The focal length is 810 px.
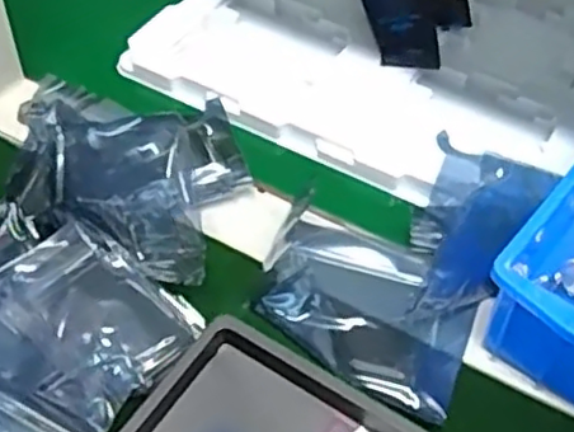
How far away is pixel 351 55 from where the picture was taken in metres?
0.504

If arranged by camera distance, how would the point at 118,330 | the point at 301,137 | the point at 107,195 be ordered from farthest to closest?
the point at 301,137 → the point at 107,195 → the point at 118,330

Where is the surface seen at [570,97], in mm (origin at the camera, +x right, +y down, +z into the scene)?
(178, -74, 493)

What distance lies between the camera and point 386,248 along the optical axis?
417 mm

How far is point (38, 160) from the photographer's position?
16.48 inches

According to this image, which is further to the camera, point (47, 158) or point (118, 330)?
point (47, 158)

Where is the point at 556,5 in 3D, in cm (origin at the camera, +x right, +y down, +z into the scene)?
(18.9, -14.7, 54.7)

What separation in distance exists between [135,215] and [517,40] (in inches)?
11.51

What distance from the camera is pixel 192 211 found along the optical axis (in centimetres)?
42.5

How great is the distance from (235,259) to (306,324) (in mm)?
50

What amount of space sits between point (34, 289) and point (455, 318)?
7.77 inches

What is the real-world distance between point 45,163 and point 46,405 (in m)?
0.129

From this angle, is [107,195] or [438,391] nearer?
[438,391]

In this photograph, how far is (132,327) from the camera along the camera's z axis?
1.212 feet

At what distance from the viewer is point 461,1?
1.765 feet

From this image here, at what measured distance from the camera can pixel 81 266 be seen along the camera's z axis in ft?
1.272

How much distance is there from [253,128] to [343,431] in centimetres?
21.0

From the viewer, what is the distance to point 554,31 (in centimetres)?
53.5

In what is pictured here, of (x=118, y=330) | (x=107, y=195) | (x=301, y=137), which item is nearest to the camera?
(x=118, y=330)

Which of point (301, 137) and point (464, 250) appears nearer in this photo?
point (464, 250)

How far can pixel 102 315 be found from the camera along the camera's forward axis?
37.2cm

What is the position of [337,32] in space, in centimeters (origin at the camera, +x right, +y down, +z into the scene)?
(3.3, -12.1, 52.5)
